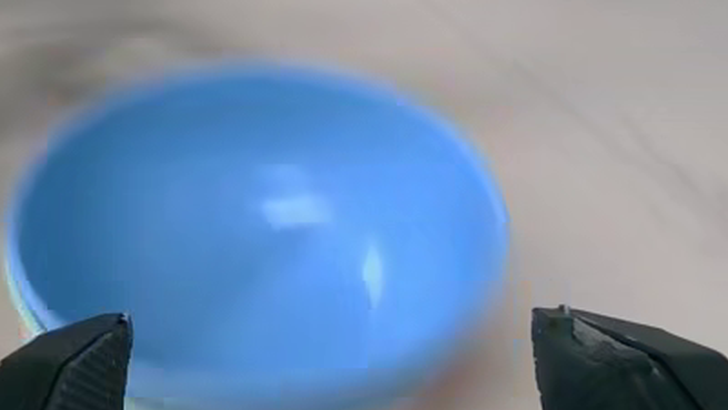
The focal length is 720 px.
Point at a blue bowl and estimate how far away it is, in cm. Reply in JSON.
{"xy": [293, 232], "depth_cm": 27.8}
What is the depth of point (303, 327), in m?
0.256
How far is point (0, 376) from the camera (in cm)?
7.6
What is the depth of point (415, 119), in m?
0.256
